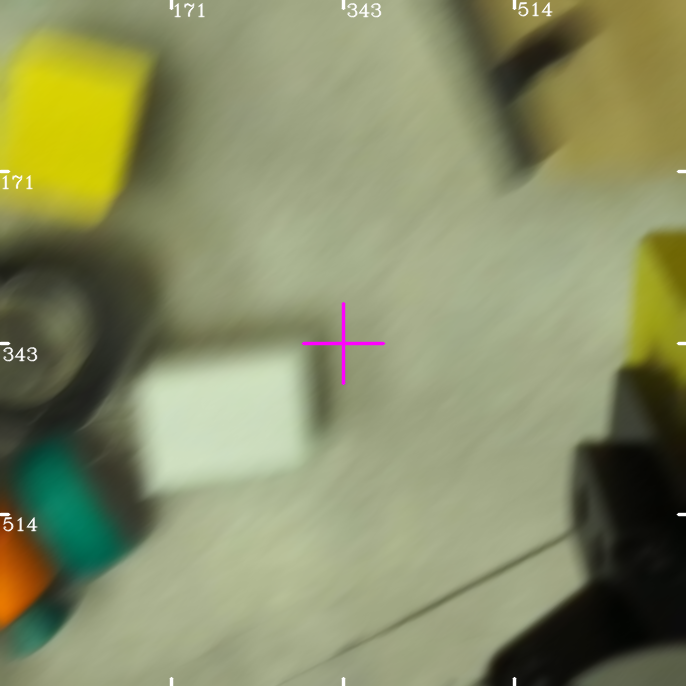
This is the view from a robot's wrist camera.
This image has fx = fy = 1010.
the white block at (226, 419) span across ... 6cm
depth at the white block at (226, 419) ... 33cm
